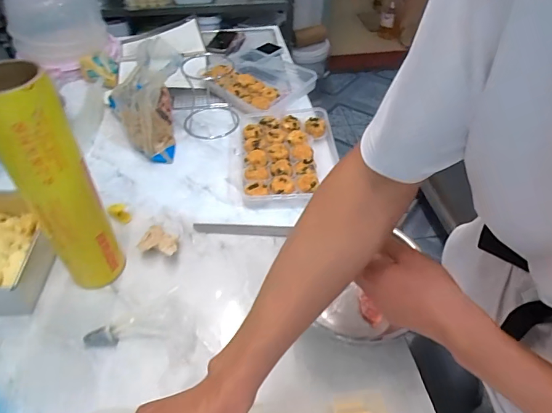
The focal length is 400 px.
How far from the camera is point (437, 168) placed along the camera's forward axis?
0.33m

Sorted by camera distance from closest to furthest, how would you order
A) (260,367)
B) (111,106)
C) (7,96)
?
(260,367), (7,96), (111,106)

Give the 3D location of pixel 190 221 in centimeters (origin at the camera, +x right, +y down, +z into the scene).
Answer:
(-16.5, 2.9, 76.8)

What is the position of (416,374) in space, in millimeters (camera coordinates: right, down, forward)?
(195, 234, 567)

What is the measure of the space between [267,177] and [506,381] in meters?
0.57

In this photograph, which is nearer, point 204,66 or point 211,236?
point 211,236

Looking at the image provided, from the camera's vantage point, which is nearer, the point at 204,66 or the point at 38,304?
the point at 38,304

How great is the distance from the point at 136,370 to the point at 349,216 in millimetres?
393

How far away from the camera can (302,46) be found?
225.4 cm

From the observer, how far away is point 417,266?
401 mm

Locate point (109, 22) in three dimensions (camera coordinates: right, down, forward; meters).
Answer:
(-0.797, -0.882, 1.863)

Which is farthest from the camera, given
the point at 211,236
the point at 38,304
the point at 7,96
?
the point at 211,236

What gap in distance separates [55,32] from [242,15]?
3.759ft

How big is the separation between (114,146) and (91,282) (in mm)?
399

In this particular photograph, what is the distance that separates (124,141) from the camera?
0.95 metres

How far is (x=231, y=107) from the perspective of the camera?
1.04 metres

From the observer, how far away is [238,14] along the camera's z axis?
201.2 cm

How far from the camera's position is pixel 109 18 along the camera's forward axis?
1.84 metres

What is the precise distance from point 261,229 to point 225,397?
1.378 feet

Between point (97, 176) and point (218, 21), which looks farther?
point (218, 21)

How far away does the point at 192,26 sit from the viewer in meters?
1.27

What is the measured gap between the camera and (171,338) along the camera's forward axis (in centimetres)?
59.8

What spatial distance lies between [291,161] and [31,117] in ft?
1.70
